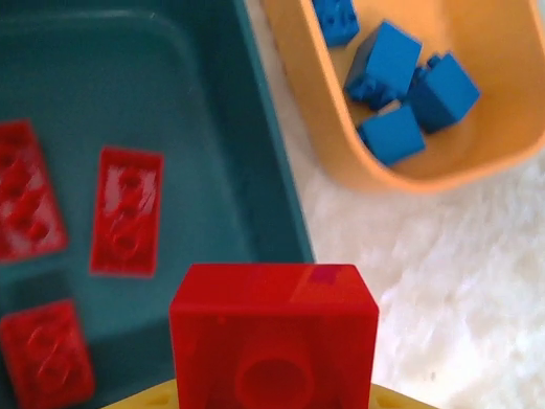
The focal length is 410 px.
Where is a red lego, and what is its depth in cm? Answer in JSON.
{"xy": [273, 340], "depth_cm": 6.2}
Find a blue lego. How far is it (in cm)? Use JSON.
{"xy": [443, 93], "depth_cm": 27.2}
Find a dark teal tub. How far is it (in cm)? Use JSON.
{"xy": [162, 75], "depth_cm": 24.6}
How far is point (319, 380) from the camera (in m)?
0.064
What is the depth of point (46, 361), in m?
0.199
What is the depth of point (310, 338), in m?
0.062
